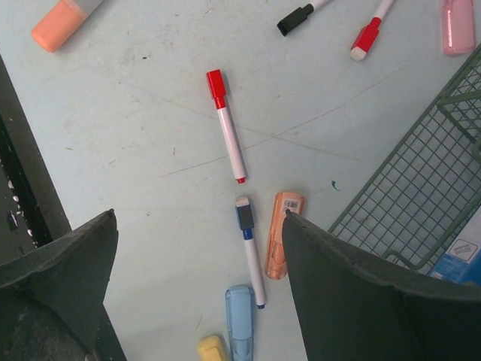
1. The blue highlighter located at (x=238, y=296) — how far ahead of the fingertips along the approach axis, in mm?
26mm
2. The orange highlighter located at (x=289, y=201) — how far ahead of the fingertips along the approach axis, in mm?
94mm
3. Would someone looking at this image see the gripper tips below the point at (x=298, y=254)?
No
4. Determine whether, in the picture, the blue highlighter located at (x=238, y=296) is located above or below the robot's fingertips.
Below
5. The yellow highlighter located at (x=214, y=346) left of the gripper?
No
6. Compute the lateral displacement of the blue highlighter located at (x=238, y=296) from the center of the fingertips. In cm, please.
3.6cm to the right
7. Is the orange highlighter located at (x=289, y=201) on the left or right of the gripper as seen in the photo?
Right
